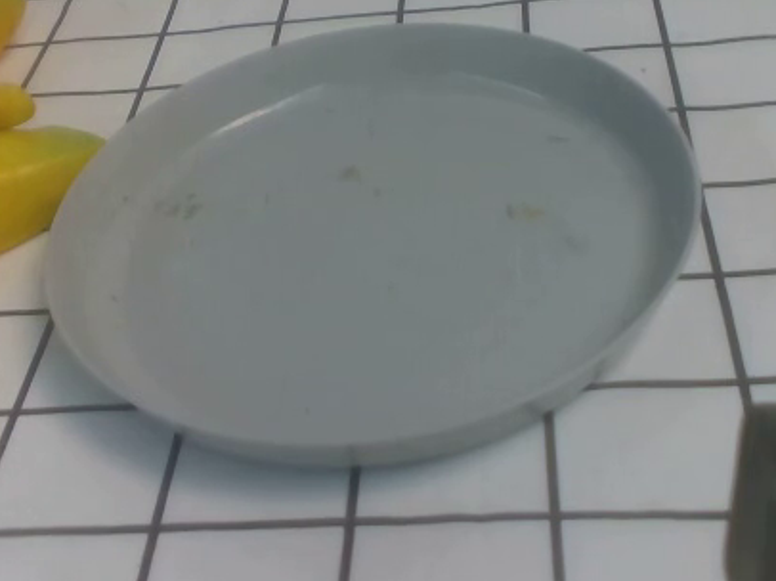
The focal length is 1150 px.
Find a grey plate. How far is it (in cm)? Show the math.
Pixel: (371, 226)
Edges: (47, 289), (702, 202)
Size in pixels = sqrt((702 - 47)^2 + (289 - 202)^2) = 661 px
Real size ≈ 18.3 cm
Distance from the camera = focal length * real size / size in pixels = 1150 * 18.3 / 661 = 31.8 cm
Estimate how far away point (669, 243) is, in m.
0.316
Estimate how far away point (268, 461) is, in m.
0.279
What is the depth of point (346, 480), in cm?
28.1
